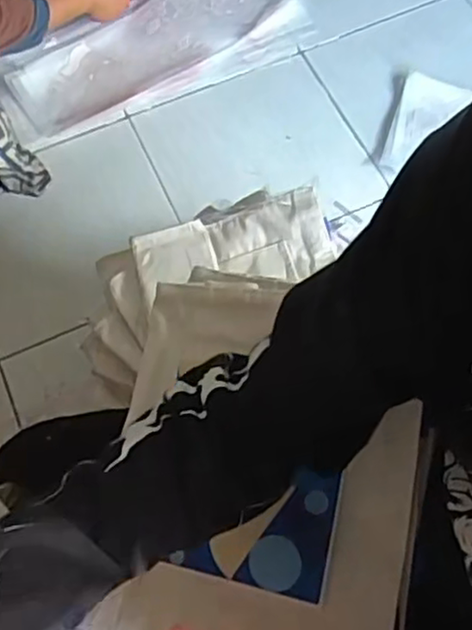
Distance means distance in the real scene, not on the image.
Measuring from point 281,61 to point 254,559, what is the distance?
114.7cm

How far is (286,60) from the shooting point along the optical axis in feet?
4.560

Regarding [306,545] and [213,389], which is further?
[306,545]

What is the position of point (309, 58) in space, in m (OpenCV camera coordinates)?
(0.154, -0.536, 1.396)

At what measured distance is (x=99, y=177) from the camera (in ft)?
4.341

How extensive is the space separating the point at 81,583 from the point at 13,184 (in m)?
1.077

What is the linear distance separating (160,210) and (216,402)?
0.999 metres

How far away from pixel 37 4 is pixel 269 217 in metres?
0.695

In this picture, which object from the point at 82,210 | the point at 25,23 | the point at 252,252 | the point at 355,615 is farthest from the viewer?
the point at 82,210

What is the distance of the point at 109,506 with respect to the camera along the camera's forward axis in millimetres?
369

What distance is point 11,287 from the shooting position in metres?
1.377

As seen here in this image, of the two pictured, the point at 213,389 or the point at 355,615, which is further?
the point at 355,615

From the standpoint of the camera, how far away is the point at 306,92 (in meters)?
1.365

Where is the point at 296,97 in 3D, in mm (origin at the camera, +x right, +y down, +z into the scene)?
(124, -443, 1365)

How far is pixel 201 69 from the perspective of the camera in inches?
53.98

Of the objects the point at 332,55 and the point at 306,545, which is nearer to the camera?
the point at 306,545

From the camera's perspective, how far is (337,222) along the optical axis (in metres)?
1.240

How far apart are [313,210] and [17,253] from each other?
74.0cm

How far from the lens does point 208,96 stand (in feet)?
4.491

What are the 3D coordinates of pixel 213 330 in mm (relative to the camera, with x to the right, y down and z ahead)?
(-19, 13, 551)

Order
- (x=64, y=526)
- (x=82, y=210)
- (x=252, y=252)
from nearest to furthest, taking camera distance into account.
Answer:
1. (x=64, y=526)
2. (x=252, y=252)
3. (x=82, y=210)

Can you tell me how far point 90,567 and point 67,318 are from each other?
111.6 cm

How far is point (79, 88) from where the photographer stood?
4.564 feet
